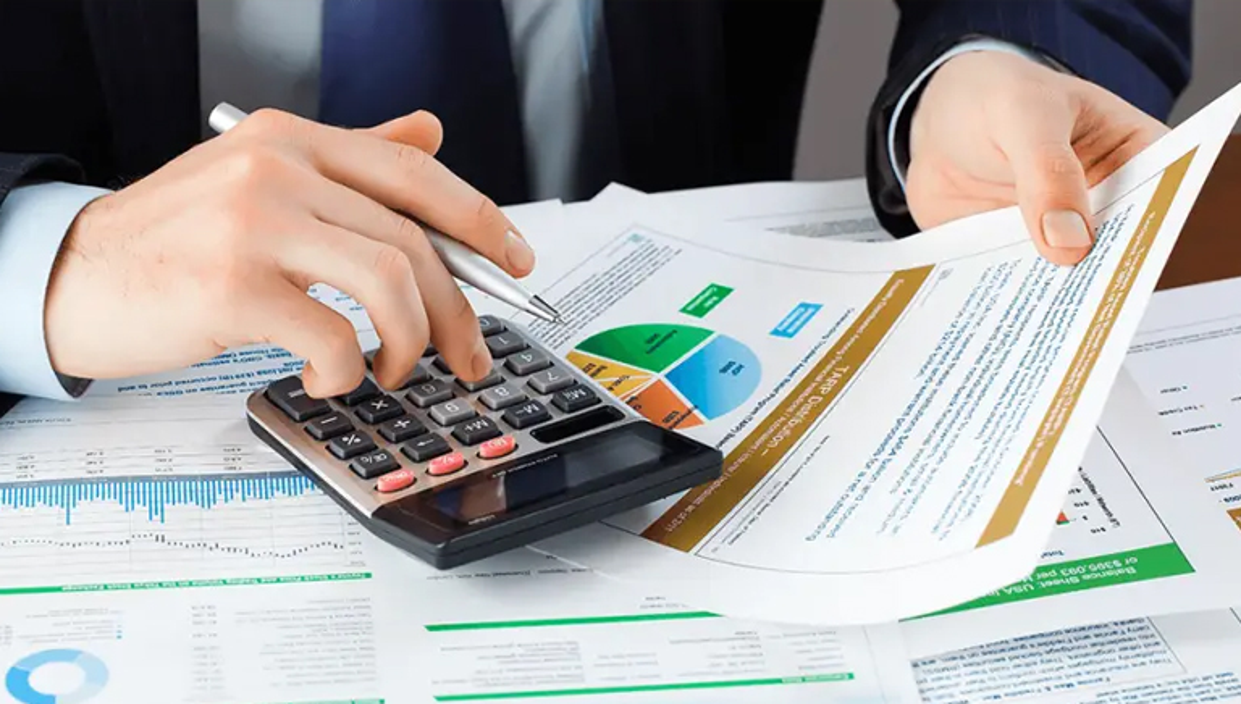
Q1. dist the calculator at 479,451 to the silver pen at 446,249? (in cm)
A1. ~7.8cm.

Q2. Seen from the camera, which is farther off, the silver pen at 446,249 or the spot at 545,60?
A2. The spot at 545,60.

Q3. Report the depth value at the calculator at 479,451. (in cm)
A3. ~65.8cm.

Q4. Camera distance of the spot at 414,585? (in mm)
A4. ~626mm.

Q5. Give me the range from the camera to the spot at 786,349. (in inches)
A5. ~28.8in.

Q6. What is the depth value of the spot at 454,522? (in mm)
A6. ~615mm.

